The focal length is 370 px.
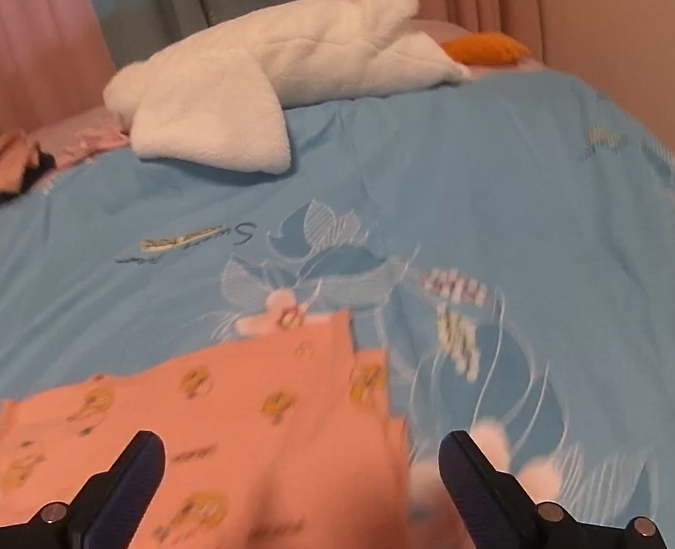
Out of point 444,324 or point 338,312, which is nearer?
point 444,324

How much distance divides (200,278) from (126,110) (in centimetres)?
38.4

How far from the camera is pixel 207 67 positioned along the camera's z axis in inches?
17.20

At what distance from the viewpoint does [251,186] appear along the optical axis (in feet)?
1.56

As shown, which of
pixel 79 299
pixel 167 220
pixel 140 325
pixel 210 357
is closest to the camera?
pixel 210 357

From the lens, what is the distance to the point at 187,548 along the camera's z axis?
16.3cm

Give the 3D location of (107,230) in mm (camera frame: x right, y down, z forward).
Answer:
(-320, -74, 458)

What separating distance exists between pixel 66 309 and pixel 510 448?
0.46 metres

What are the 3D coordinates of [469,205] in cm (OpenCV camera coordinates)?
(13.4, -7.2, 36.0)

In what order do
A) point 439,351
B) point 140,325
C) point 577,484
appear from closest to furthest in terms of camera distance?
1. point 577,484
2. point 439,351
3. point 140,325

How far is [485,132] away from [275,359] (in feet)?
1.25

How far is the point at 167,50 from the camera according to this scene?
0.51 meters

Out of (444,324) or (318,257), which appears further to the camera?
(318,257)

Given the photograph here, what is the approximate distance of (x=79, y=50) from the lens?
92.8cm

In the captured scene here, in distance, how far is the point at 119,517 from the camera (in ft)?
0.21

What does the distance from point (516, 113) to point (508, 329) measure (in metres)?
0.36

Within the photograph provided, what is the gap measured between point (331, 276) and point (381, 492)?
19.1 cm

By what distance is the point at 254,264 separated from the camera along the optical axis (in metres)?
0.36

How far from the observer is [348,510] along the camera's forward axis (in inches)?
6.58

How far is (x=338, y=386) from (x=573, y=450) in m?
0.16

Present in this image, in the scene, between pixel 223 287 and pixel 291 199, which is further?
pixel 291 199

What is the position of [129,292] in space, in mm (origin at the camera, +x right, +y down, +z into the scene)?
(-225, 13, 365)

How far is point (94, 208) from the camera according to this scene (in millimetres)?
483
